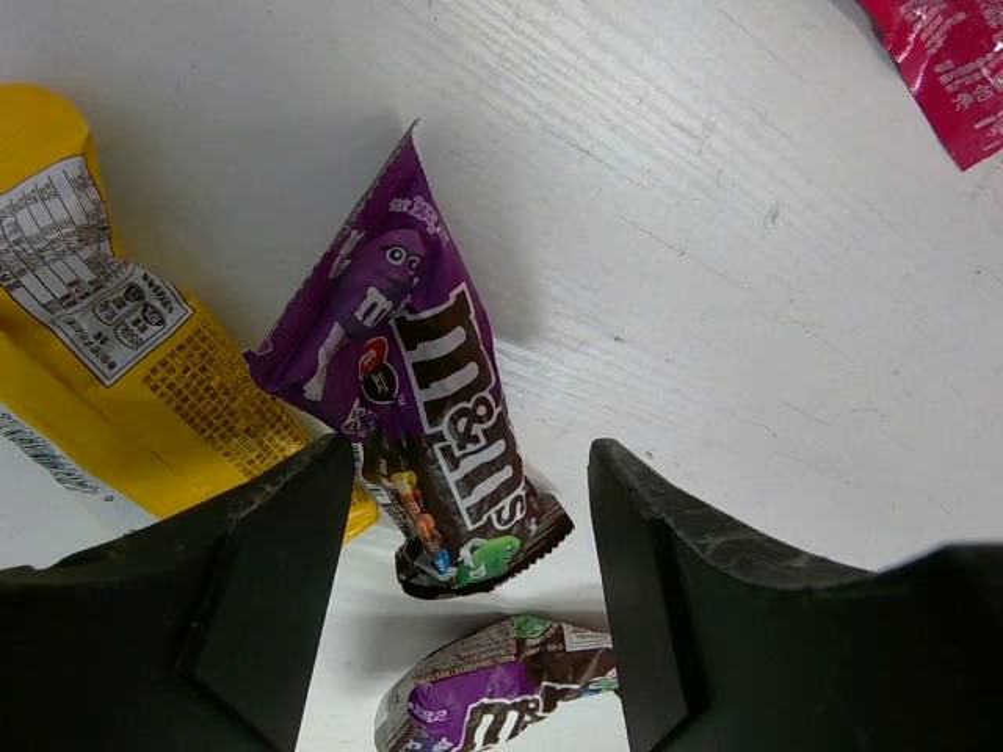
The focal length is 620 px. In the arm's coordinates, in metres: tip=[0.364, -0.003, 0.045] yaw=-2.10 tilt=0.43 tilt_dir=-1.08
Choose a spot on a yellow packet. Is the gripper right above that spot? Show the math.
Yellow packet: at (119, 368)
Going straight down, the gripper lands at: (467, 451)
Gap right in the image ≈ -0.071 m
Gap up in the image ≈ 0.030 m
Image right, in the arm's axes = (cos(yaw), sin(yaw)) = (cos(-2.10), sin(-2.10)) = (-0.505, -0.863)
Image up, in the arm's axes = (-sin(yaw), cos(yaw)) = (0.863, -0.505)
Move = gap right × image right + gap up × image up = -0.071 × (-0.505, -0.863) + 0.030 × (0.863, -0.505) = (0.062, 0.046) m
New position = tip + move = (0.364, -0.003) + (0.062, 0.046) = (0.426, 0.043) m
Distance to move = √(0.062² + 0.046²) = 0.077 m
Lined up (within 0.02 m)? 0.077 ≥ 0.02, so no
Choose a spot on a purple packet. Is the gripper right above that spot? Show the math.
Purple packet: at (381, 348)
Going straight down, the gripper lands at: (467, 451)
Gap right in the image ≈ -0.018 m
Gap up in the image ≈ 0.031 m
Image right, in the arm's axes = (cos(yaw), sin(yaw)) = (cos(-2.10), sin(-2.10)) = (-0.505, -0.863)
Image up, in the arm's axes = (-sin(yaw), cos(yaw)) = (0.863, -0.505)
Move = gap right × image right + gap up × image up = -0.018 × (-0.505, -0.863) + 0.031 × (0.863, -0.505) = (0.036, 0.000) m
New position = tip + move = (0.364, -0.003) + (0.036, 0.000) = (0.400, -0.003) m
Distance to move = √(0.036² + 0.000²) = 0.036 m
Lined up (within 0.02 m)? 0.036 ≥ 0.02, so no
